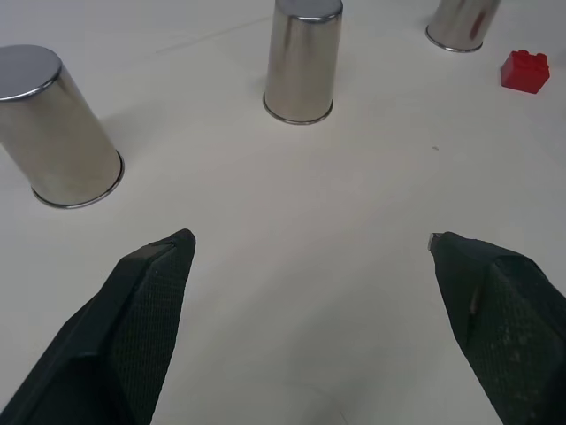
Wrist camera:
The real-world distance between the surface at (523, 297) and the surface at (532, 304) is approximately 0.2 cm.
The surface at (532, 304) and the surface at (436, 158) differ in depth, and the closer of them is the surface at (532, 304).
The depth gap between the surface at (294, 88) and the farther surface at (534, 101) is 5.2 cm.
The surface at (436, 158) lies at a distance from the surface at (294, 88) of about 11.8 cm.
